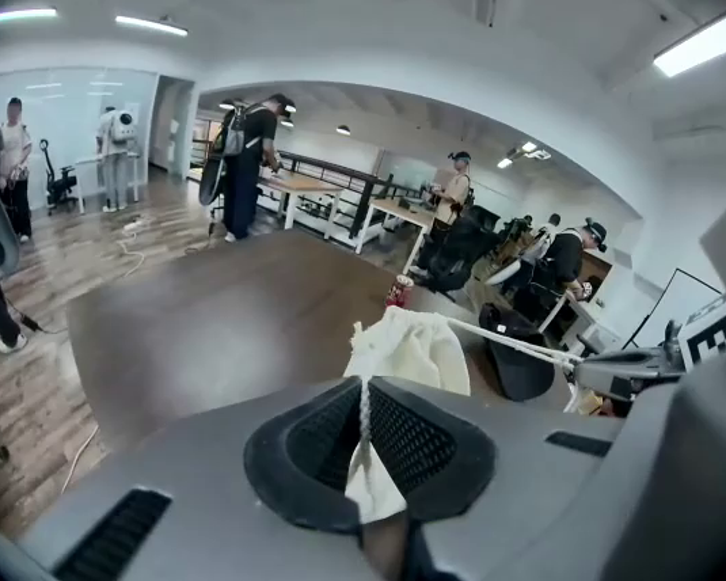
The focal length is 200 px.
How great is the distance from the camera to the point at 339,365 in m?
0.358

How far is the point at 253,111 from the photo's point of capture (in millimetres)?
1230

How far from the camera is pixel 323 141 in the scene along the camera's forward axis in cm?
447.2

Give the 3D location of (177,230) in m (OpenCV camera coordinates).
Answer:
(-2.117, -0.654, 1.786)

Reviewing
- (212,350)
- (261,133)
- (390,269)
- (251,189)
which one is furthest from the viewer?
(390,269)

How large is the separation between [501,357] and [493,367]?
1.56 inches

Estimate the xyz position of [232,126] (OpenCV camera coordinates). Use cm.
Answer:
(-106.1, -130.7, 119.1)

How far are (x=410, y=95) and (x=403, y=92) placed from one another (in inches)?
3.35

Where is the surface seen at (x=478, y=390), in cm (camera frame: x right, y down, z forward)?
(25.1, 22.2, 39.4)

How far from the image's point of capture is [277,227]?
269.7 cm

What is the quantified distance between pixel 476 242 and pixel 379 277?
1.378 meters

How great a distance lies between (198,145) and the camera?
3.450 m

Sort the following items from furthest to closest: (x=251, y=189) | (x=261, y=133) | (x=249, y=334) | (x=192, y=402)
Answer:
(x=251, y=189) → (x=261, y=133) → (x=249, y=334) → (x=192, y=402)

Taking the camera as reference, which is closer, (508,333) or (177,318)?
(177,318)

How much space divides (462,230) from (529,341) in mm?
1402

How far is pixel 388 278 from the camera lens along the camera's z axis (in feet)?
2.298

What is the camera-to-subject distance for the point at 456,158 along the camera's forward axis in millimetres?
2024

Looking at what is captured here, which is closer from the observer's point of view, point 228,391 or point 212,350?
point 228,391

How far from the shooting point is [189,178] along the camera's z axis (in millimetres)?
3510

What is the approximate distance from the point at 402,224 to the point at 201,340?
17.009ft

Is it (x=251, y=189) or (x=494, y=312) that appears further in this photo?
(x=251, y=189)

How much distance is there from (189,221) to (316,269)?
2592 millimetres

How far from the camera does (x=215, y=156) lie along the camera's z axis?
51.00 inches
